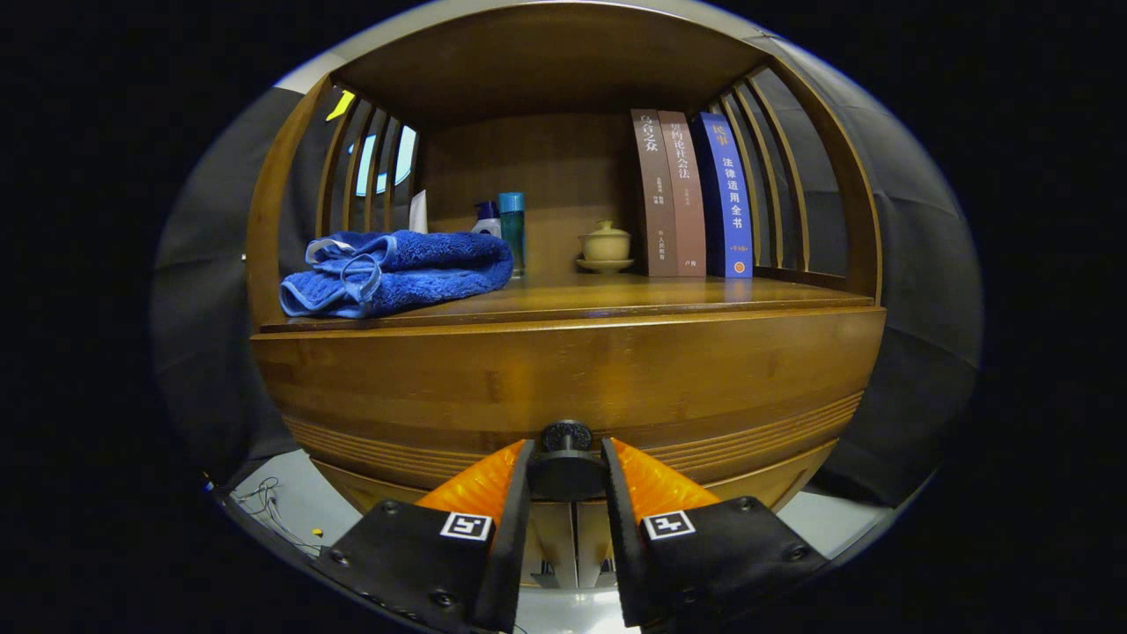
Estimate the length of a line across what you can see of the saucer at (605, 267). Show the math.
Actual span ~ 6.8 cm
Edge pixels: (579, 265), (628, 266)
Span in pixels = sqrt((628 - 579)**2 + (266 - 265)**2) = 49 px
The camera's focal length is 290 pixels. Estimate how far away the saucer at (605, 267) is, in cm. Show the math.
Distance = focal length * actual span / span in pixels = 290 * 6.8 / 49 = 40.2 cm
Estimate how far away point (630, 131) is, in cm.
30.2
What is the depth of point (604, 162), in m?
0.420
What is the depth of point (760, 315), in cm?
13.7
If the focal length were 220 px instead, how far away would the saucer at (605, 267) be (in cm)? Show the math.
Distance = focal length * actual span / span in pixels = 220 * 6.8 / 49 = 30.5 cm
